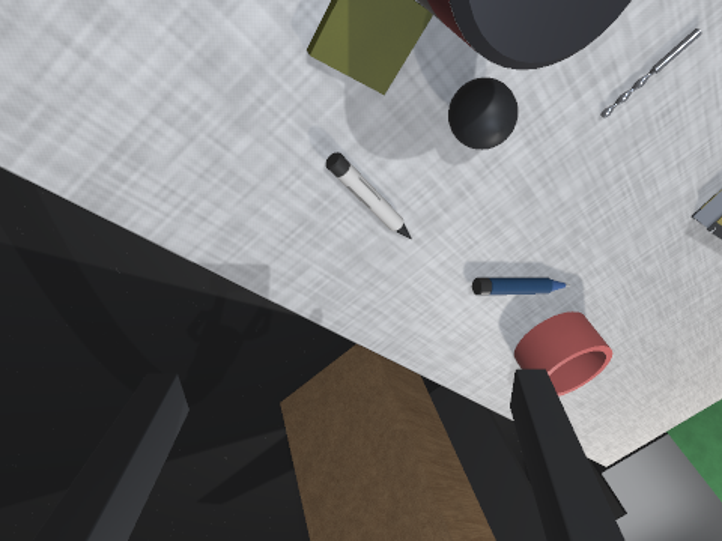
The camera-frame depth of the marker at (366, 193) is 30cm.
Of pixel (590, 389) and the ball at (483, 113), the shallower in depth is the ball at (483, 113).
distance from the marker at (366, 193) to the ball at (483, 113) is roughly 8cm
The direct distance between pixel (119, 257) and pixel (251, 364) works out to 55cm.
